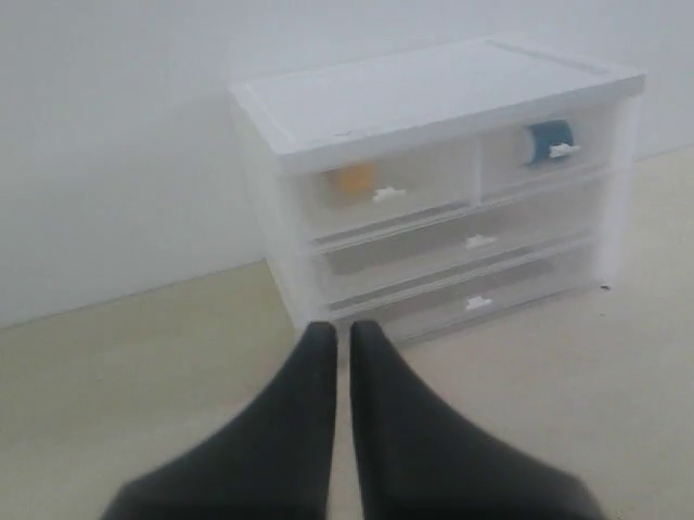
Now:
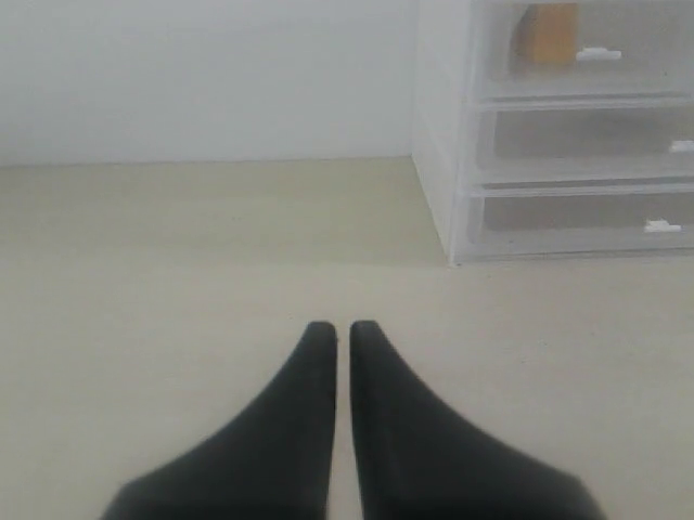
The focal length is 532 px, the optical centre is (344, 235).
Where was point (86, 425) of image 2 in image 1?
out of view
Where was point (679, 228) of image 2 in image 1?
[490, 301]
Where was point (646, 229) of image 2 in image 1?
[467, 308]
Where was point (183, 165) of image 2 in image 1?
[34, 324]
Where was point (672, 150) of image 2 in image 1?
[468, 247]
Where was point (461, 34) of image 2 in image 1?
[274, 192]
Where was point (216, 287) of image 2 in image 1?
[92, 473]
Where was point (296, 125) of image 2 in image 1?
[146, 260]
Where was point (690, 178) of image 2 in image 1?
[487, 262]
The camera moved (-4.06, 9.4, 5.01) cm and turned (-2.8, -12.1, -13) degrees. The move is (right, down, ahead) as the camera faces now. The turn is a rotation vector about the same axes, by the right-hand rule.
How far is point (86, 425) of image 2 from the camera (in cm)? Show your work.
Match in image 1: out of view, so can't triangulate
Depth ~ 34.0 cm
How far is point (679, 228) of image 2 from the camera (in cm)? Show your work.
Match in image 1: (490, 301)
Lens distortion: small
Without the rotation = (490, 301) rotated by (2.8, 12.1, 13) degrees = (600, 326)
Shift in y = 326 - 228 = 98 px
Pixels from centre = 326 - 235 = 91 px
Depth = (focal length * move down - pixels from centre * move ahead) / shift = (532 * 9.4 - 91 * 5.01) / 98 = (5000.8 - 455.91) / 98 = 4544.89 / 98 = 46.4 cm
